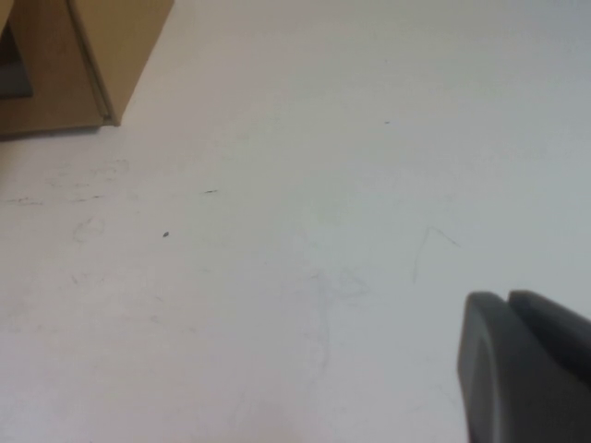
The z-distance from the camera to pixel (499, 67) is 0.490 metres.
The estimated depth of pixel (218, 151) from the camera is 0.426 metres.
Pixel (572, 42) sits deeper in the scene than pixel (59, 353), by 0.224 metres.
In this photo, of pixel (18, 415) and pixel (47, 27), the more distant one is pixel (47, 27).
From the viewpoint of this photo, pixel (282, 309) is 0.299 metres away.
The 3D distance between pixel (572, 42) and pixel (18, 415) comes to 0.530 metres.
